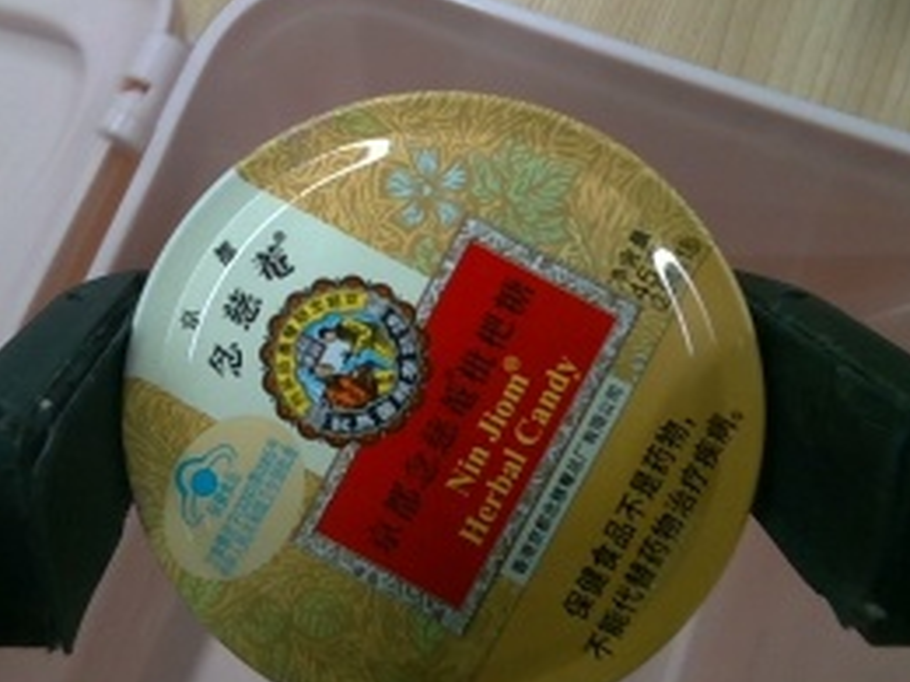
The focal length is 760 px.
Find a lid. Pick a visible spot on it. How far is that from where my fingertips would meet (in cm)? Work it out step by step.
Where the fingertips would meet: at (411, 323), depth ~ 11.4 cm
Lid: at (446, 403), depth ~ 7.4 cm
Forward = object depth - fingertip depth = 7.4 - 11.4 = -4.0 cm
Right of the fingertips ~ 0.0 cm
Down from the fingertips ~ 0.5 cm
Straight-line distance = sqrt(forward**2 + right**2 + down**2) = sqrt((-4.0)**2 + 0.0**2 + 0.5**2) = 4.0 cm
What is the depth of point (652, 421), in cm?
7.2
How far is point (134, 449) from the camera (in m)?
0.078
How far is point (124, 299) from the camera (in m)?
0.087
